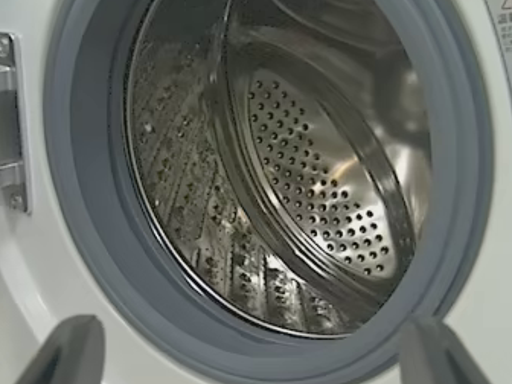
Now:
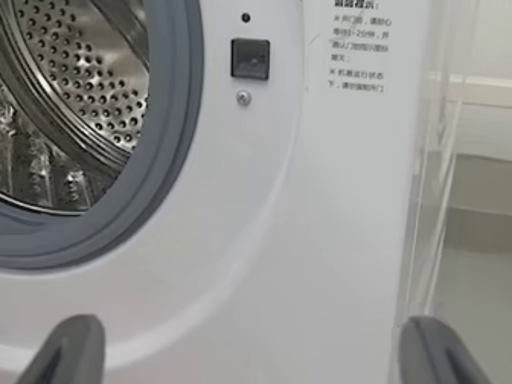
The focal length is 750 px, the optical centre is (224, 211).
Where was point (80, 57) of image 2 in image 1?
[306, 164]
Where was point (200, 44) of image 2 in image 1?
[488, 200]
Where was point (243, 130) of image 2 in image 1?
out of view
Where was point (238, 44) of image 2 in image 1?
out of view
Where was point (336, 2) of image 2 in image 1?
out of view
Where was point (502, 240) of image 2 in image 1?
out of view
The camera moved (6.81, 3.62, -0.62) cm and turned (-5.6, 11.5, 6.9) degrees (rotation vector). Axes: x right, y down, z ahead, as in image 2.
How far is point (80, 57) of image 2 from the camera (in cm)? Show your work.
In image 1: (306, 164)
Lens distortion: small
Corrected for the turn = (306, 164) rotated by (5.6, -11.5, -6.9) degrees = (144, 89)
Disparity in x = 144 - 80 = 64 px
Pixels from centre = 144 - 224 = -80 px
Depth = (focal length * move right - pixels from centre * move ahead) / disparity = (750 * 6.81 - (-80) * (-0.62)) / 64 = (5107.5 - 49.6) / 64 = 5057.9 / 64 = 79.0 cm
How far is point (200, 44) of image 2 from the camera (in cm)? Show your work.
In image 1: (488, 200)
Lens distortion: small
Corrected for the turn = (488, 200) rotated by (5.6, -11.5, -6.9) degrees = (322, 107)
Disparity in x = 322 - 200 = 122 px
Pixels from centre = 322 - 224 = 98 px
Depth = (focal length * move right - pixels from centre * move ahead) / disparity = (750 * 6.81 - 98 * (-0.62)) / 122 = (5107.5 - (-60.76)) / 122 = 5168.26 / 122 = 42.4 cm
